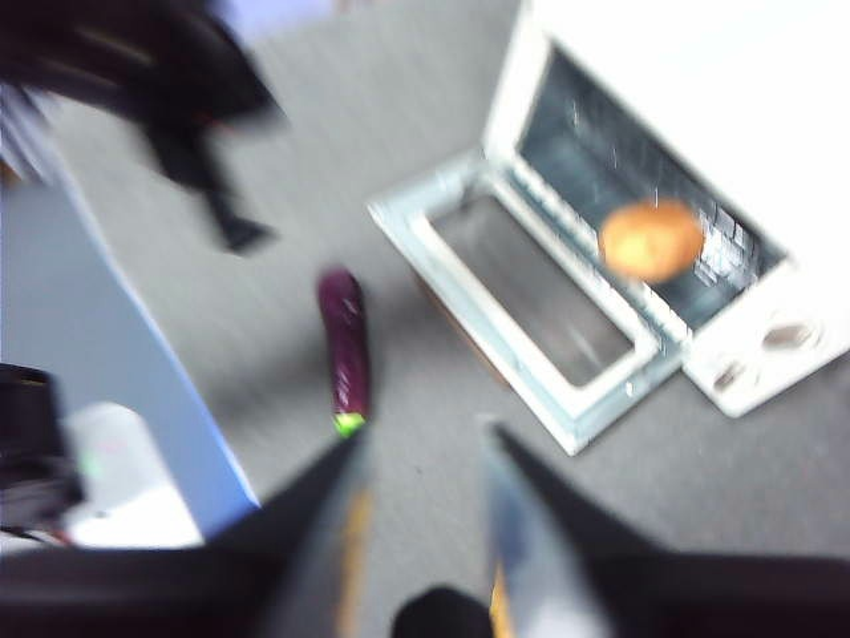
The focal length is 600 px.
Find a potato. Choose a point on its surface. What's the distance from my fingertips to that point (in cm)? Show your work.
Where the fingertips would meet: at (435, 432), depth ≈ 13.4 cm
Potato: at (648, 239), depth ≈ 49.3 cm
Forward = object depth − fingertip depth = 49.3 − 13.4 = 35.9 cm
Right of the fingertips ≈ 17.5 cm
Down from the fingertips ≈ -8.9 cm
Distance = √(forward² + right² + down²) = √(35.9² + 17.5² + (-8.9)²) = 40.9 cm
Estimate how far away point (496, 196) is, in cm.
67.9
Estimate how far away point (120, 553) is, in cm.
5.7
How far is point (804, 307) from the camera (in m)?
0.439
